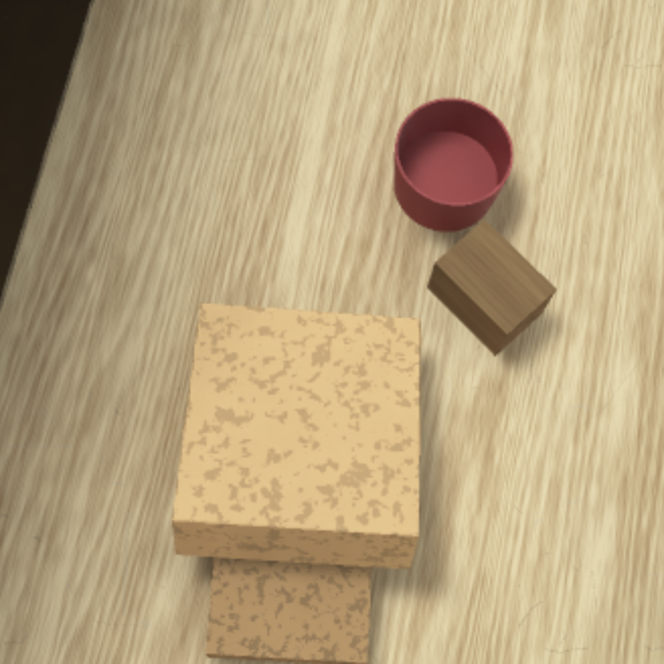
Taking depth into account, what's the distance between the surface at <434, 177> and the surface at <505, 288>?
58 millimetres
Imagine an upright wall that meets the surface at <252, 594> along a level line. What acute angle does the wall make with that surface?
90°
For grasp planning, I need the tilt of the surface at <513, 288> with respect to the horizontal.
0°
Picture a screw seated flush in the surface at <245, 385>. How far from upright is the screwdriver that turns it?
15°
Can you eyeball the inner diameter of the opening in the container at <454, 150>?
41 millimetres
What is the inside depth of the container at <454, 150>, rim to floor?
21 millimetres
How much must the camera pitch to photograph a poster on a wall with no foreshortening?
71°
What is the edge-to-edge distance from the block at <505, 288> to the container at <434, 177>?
6 millimetres
